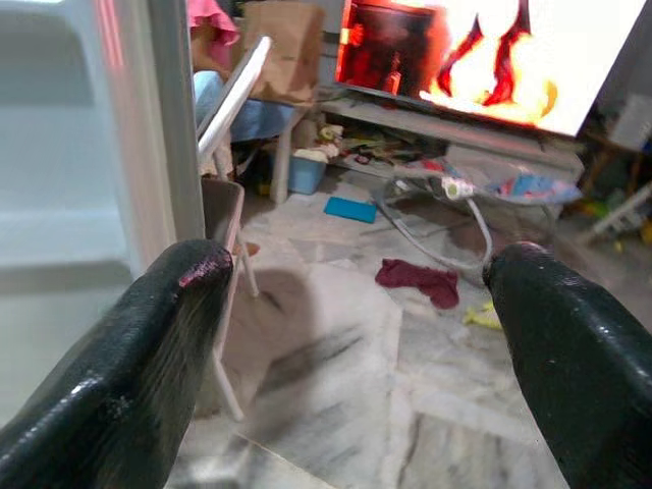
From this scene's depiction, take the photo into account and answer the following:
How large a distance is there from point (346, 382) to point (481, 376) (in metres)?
0.38

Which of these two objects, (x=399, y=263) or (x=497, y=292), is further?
(x=399, y=263)

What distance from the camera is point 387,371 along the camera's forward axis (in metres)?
1.09

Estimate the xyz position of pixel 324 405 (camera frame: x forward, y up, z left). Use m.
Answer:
(0.978, -0.393, 0.005)

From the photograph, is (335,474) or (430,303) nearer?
(335,474)

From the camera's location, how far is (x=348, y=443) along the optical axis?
2.998ft

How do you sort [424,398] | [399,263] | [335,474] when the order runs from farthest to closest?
[399,263] → [424,398] → [335,474]

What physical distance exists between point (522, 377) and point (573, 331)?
22 mm

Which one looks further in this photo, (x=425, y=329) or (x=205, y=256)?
(x=425, y=329)

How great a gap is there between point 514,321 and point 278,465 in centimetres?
90.1

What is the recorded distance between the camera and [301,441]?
903mm

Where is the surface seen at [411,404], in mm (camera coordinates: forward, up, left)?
(1013, -405, -208)

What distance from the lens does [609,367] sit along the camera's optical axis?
0.06 metres

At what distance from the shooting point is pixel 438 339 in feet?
3.96

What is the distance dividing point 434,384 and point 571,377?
1.09 m

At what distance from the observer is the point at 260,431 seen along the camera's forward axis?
2.977ft

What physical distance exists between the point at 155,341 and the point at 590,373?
68mm

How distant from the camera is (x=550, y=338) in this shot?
2.99 inches

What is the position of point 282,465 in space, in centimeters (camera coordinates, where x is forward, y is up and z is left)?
(85.8, -46.9, 9.1)

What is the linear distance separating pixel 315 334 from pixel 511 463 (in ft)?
1.83

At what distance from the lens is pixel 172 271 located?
0.258 feet

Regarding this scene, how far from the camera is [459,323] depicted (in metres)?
1.28

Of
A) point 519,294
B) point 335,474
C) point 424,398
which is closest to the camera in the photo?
point 519,294
